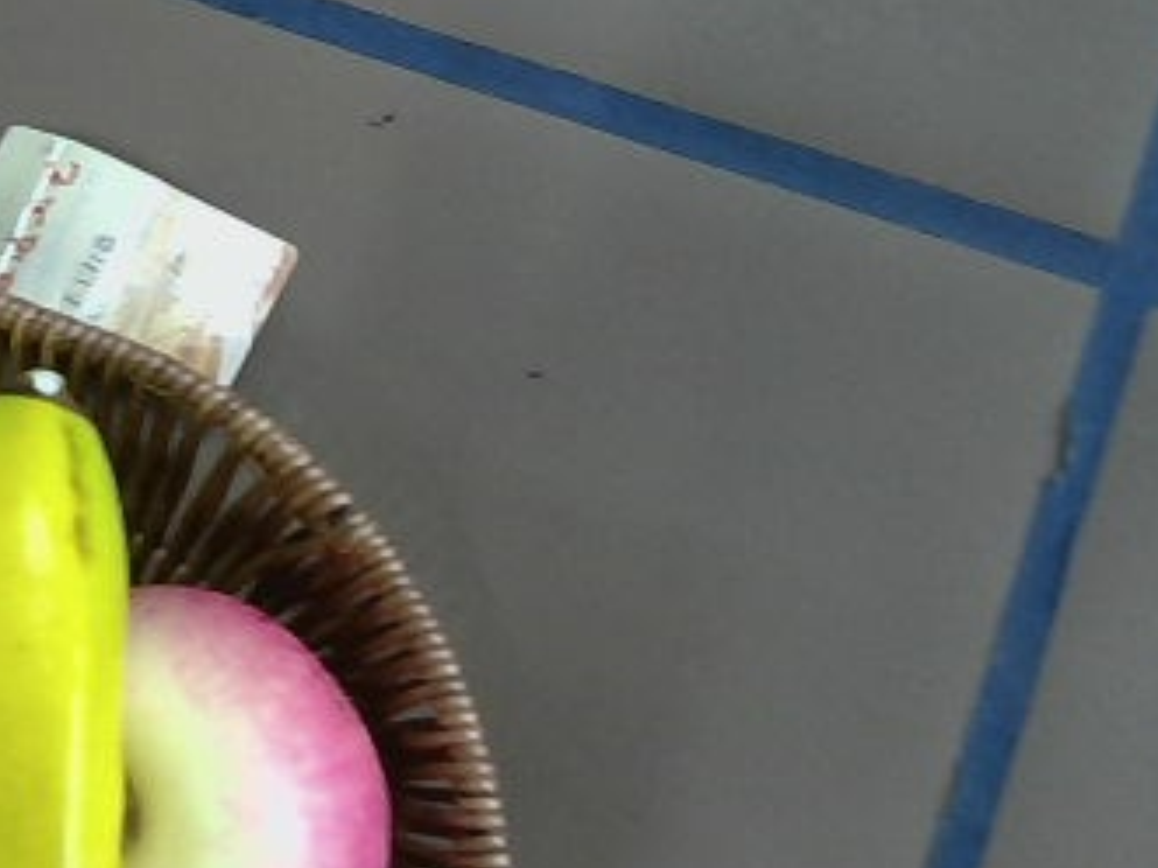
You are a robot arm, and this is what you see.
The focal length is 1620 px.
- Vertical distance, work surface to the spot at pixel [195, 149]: 0.0 cm.
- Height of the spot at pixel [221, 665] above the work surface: 7.1 cm.
